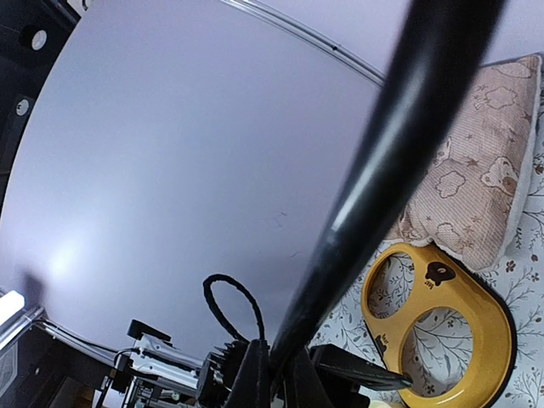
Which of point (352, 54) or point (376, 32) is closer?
point (376, 32)

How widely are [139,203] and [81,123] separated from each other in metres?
0.257

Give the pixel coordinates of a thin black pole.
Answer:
(382, 170)

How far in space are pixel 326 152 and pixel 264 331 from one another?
507 mm

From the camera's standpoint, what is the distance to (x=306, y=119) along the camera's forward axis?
69.7 centimetres

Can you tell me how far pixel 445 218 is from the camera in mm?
347

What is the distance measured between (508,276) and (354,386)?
0.268 metres

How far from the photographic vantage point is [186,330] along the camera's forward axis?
27.77 inches

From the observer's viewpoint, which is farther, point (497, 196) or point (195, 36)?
point (195, 36)

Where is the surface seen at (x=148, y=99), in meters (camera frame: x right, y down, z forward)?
(-0.299, -0.247, 0.618)

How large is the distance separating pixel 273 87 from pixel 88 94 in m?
0.465

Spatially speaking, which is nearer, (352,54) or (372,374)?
(372,374)

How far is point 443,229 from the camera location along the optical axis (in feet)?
1.155

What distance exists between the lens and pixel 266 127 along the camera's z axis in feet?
2.234

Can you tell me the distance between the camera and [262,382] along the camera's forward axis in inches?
2.65

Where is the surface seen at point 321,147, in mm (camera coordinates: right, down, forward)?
(121, -139, 713)

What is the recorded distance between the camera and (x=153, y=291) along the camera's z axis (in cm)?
67.7

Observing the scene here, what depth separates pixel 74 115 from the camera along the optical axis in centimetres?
58.3
